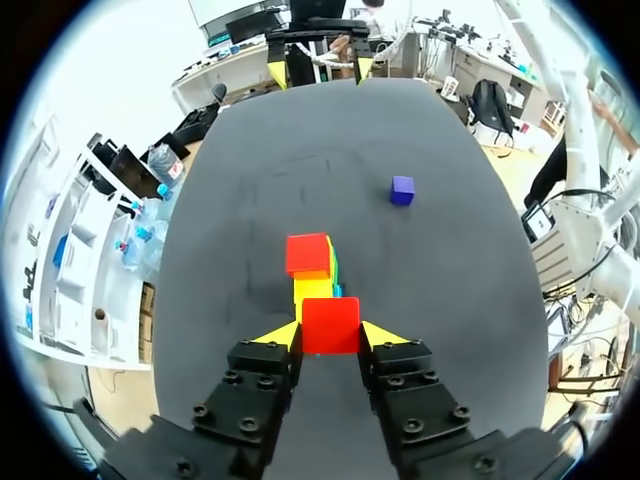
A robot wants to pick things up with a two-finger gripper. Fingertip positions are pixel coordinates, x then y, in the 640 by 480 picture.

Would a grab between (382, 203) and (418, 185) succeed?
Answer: Yes

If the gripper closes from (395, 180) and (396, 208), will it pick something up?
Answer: Yes

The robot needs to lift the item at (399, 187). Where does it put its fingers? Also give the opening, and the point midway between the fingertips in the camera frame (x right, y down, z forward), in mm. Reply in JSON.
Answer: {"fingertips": [[383, 193], [417, 195]], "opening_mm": 53, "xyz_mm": [108, -76, 301]}

